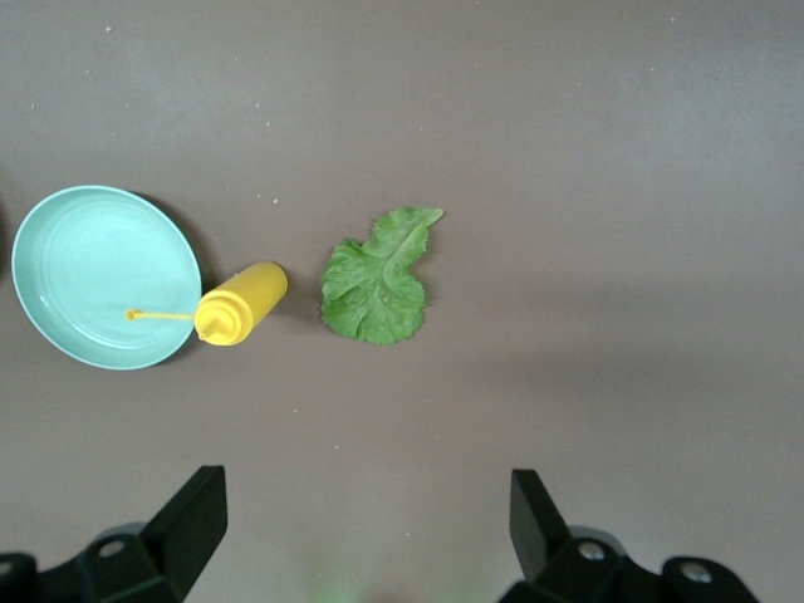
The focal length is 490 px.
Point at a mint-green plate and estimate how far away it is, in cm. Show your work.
Pixel: (98, 254)
Edges: (13, 277), (199, 277)
Size in pixels = 199 - 13 = 186 px
Real size ~ 19.4 cm
Depth = focal length * real size / size in pixels = 490 * 19.4 / 186 = 51.1 cm
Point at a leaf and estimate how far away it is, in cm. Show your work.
Pixel: (372, 302)
Edges: (364, 340), (389, 214)
Size in pixels = sqrt((389 - 364)**2 + (340 - 214)**2) = 128 px
Real size ~ 14.1 cm
Depth = focal length * real size / size in pixels = 490 * 14.1 / 128 = 54.0 cm
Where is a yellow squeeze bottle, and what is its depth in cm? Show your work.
Pixel: (233, 308)
Edges: (221, 284), (259, 322)
Size in pixels = sqrt((259 - 221)**2 + (322 - 284)**2) = 54 px
Real size ~ 4.5 cm
Depth = focal length * real size / size in pixels = 490 * 4.5 / 54 = 40.8 cm
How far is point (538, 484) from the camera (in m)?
0.135
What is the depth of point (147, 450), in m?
0.590
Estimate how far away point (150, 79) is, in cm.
48.0
